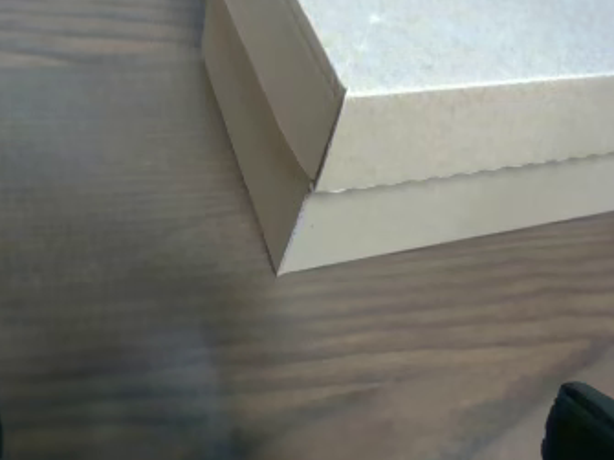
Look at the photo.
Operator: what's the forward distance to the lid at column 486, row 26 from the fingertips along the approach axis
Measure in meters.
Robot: The lid at column 486, row 26: 0.123 meters.
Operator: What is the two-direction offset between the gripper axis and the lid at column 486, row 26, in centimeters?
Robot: Move the gripper 7.0 centimeters to the right and 3.9 centimeters up.
